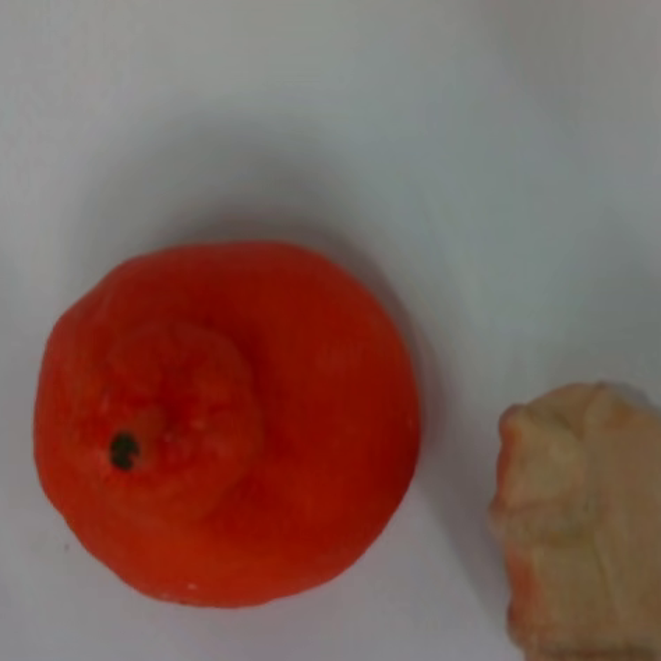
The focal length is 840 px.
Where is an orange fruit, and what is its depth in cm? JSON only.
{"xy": [229, 400], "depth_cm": 14.8}
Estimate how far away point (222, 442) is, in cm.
14.6
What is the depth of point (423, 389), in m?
0.194
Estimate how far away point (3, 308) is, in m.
0.204
